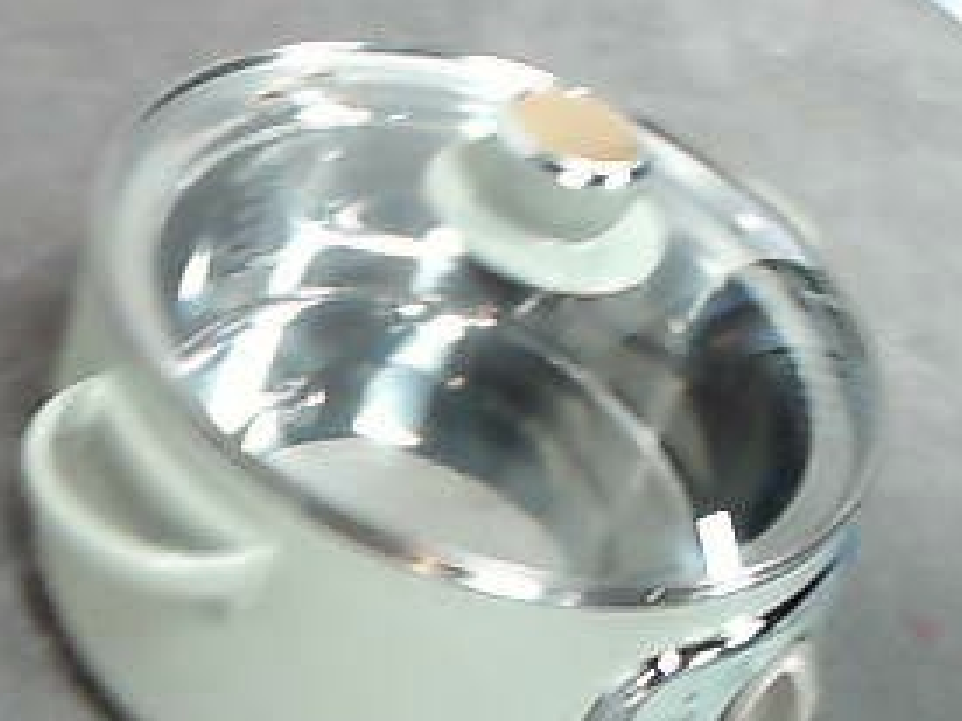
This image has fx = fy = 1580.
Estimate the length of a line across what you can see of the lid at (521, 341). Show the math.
Physical size ~ 22.9 cm
Endpoints: (135, 148), (852, 506)
Size in pixels = sqrt((852 - 135)**2 + (506 - 148)**2) = 801 px
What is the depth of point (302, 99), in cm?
50.5
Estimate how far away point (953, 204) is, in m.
0.87
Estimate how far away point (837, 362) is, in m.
0.50
